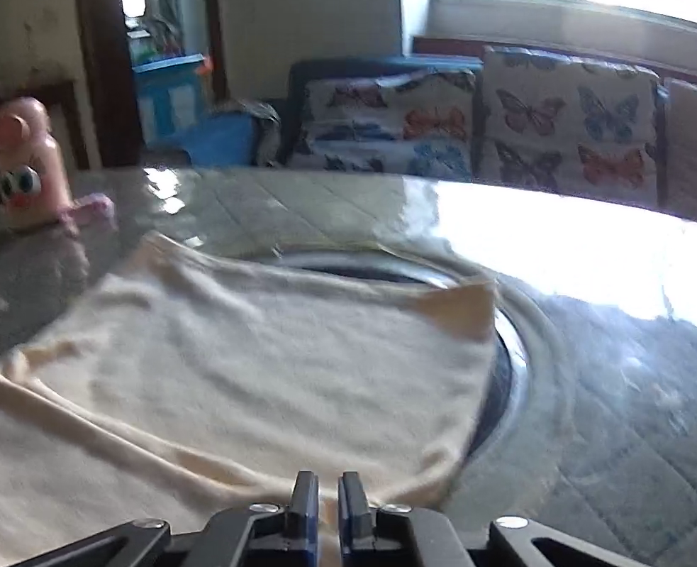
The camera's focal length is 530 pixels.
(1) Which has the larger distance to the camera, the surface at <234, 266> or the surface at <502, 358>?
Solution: surface at <234, 266>
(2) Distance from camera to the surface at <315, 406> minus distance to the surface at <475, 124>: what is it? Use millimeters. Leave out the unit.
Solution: -1445
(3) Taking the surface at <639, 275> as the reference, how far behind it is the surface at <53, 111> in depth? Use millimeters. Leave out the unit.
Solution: 2134
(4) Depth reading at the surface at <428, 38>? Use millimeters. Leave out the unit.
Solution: 2024
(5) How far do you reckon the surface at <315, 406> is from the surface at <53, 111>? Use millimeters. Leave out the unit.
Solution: 2973
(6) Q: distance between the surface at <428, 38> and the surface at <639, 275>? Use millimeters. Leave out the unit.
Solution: 1938
